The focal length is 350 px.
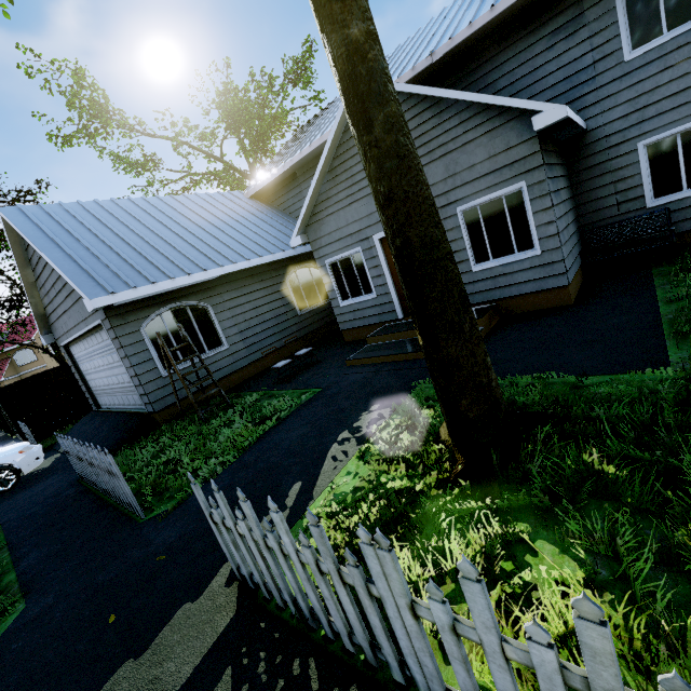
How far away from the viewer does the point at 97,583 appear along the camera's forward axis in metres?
3.81

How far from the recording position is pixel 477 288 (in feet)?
25.2

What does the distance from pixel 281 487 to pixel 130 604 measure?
5.76ft

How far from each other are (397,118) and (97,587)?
5.54 meters

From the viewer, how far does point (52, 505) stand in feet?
21.4

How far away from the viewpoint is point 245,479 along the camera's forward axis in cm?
478

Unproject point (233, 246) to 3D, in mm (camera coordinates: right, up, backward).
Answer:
(-3510, 3103, -10852)

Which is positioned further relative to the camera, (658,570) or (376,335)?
(376,335)

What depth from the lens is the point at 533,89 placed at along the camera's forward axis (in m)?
8.15

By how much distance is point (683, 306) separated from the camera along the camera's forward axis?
507 centimetres

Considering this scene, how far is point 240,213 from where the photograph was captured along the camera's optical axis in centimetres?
1281

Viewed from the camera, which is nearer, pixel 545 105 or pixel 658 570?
pixel 658 570

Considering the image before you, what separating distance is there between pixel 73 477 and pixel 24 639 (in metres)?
5.21

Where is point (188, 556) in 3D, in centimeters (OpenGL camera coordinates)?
(-169, -227, -372)

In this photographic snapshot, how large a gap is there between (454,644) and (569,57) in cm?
1073

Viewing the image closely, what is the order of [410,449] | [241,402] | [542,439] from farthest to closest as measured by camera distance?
[241,402]
[410,449]
[542,439]

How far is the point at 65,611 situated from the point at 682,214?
482 inches

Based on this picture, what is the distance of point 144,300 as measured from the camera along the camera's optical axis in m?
8.63

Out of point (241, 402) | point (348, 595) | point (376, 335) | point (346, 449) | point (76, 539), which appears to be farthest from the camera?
point (376, 335)

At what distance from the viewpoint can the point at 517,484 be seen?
2951 millimetres

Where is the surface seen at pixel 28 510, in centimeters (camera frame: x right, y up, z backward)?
(-618, -321, -674)

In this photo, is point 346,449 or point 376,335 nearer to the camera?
point 346,449

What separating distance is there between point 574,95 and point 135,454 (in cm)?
1265
